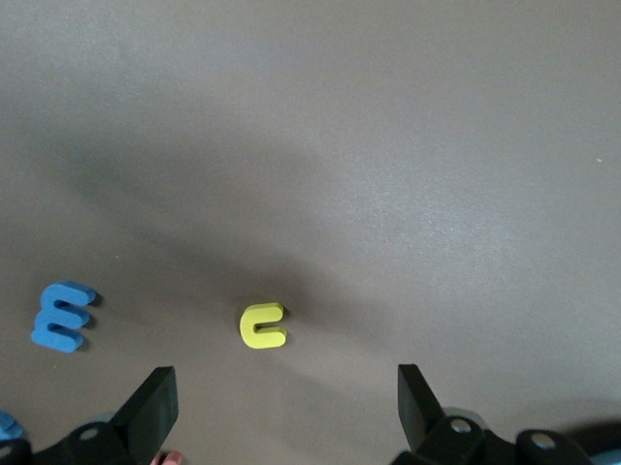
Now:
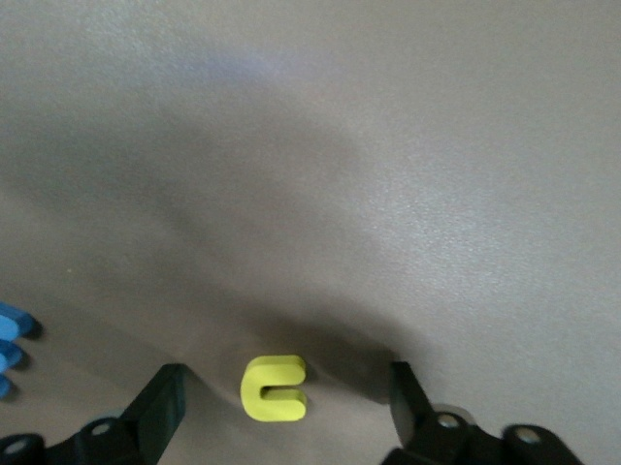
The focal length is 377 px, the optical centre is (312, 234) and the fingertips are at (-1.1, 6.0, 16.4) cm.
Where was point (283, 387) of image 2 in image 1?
[269, 323]
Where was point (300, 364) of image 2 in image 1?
[280, 307]
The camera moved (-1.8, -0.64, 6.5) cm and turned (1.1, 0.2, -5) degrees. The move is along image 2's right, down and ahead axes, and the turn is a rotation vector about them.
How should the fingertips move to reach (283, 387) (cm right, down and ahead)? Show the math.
In image 1: (269, 323)
Lens distortion: small
With the camera's turn undone = (269, 323) rotated by (-1.1, -0.2, 5) degrees = (260, 327)
Parallax in y = 327 - 387 = -60 px
Pixels from centre = 327 - 234 = 93 px
Depth = (focal length * move down - pixels from centre * move ahead) / parallax = (377 * (-0.64) - 93 * 6.5) / (-60) = (-241.28 - 604.5) / (-60) = -845.78 / (-60) = 14.1 cm
Right of the camera = (x - centre x) * depth / focal length = (283 - 312) * 14.1 / 377 = -1.1 cm
Down from the camera = (y - centre y) * depth / focal length = (387 - 234) * 14.1 / 377 = 5.7 cm
Offset = (right, down, depth) - fingertips = (-1.1, 5.7, 14.1) - (-1.1, 6.0, 16.4) = (0.0, -0.3, -2.3) cm
Between the fingers? yes
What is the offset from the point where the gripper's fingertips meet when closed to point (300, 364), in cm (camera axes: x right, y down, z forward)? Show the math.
In image 1: (280, 307)
Lens distortion: small
With the camera's turn undone = (280, 307) rotated by (-1.1, -0.2, 5) degrees = (272, 311)
Parallax in y = 311 - 364 = -53 px
Pixels from centre = 311 - 234 = 77 px
Depth = (focal length * move down - pixels from centre * move ahead) / parallax = (377 * (-0.64) - 77 * 6.5) / (-53) = (-241.28 - 500.5) / (-53) = -741.78 / (-53) = 14.0 cm
Right of the camera = (x - centre x) * depth / focal length = (300 - 312) * 14.0 / 377 = -0.4 cm
Down from the camera = (y - centre y) * depth / focal length = (364 - 234) * 14.0 / 377 = 4.8 cm
Offset = (right, down, depth) - fingertips = (-0.4, 4.8, 14.0) - (-1.1, 6.0, 16.4) = (0.7, -1.2, -2.4) cm
Between the fingers? maybe
